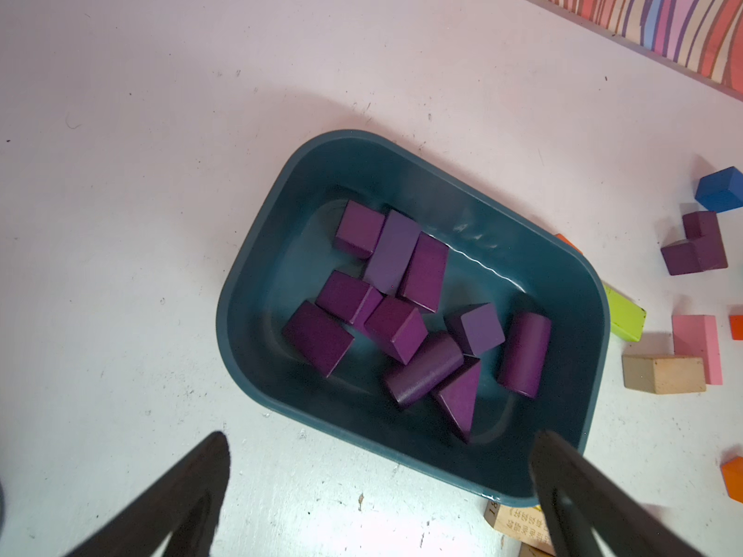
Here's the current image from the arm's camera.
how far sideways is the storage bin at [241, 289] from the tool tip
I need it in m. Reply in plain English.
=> For the fingers to line up with the storage bin at [241, 289], the hand should shift 0.079 meters left.
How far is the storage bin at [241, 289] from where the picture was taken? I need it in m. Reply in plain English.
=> The storage bin at [241, 289] lies at roughly 0.180 meters from the camera.
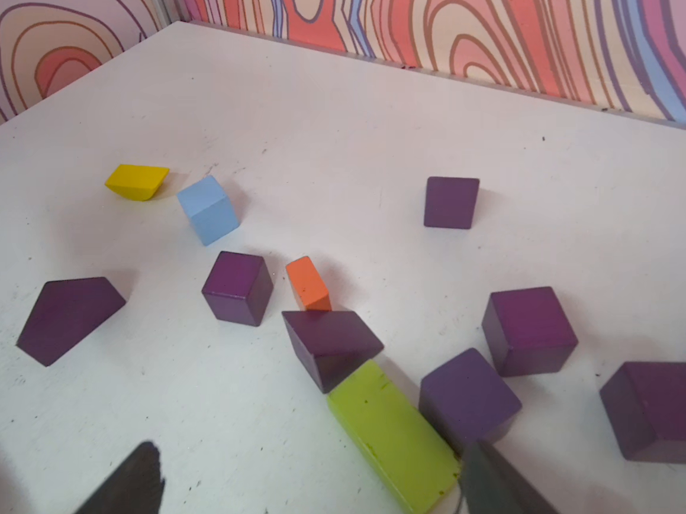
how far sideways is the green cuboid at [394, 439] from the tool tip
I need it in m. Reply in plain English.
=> For the fingers to line up with the green cuboid at [394, 439], the hand should shift 0.037 meters right.
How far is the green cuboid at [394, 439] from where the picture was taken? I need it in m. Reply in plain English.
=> The green cuboid at [394, 439] lies at roughly 0.178 meters from the camera.
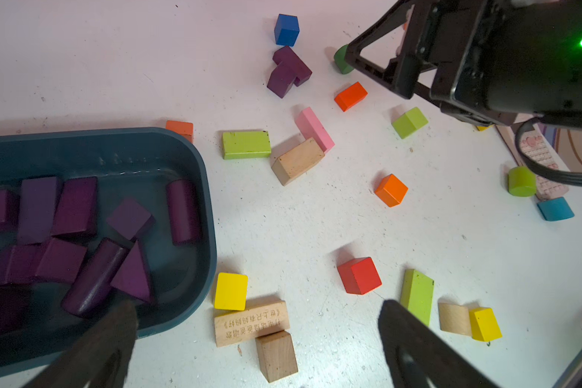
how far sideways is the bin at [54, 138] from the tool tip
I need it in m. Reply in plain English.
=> For the fingers to line up with the bin at [54, 138], the hand should shift 0.175 meters left.
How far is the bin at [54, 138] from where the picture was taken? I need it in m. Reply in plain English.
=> The bin at [54, 138] lies at roughly 0.217 meters from the camera.
